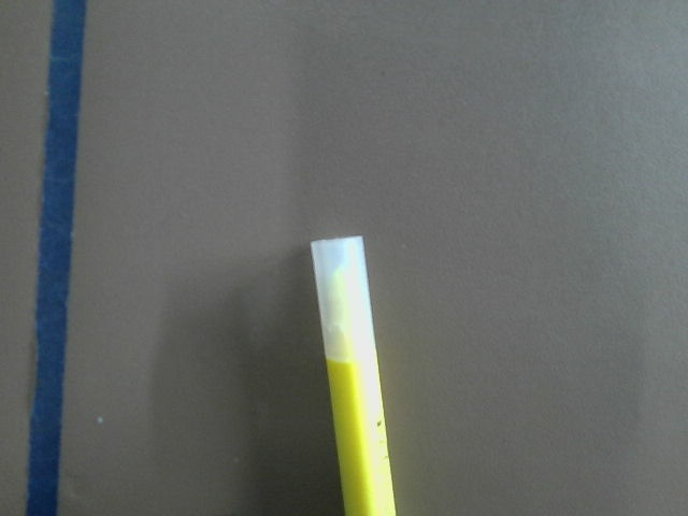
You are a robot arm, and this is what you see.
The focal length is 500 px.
> Range to the yellow pen at <354, 399>, in cm?
14.6 cm
> Range to pixel <166, 89>, in cm?
15.2 cm
> Range to pixel <543, 501>, in cm?
16.5 cm
> Range to pixel <459, 259>, in cm?
15.8 cm
> Range to pixel <632, 309>, in cm?
16.1 cm
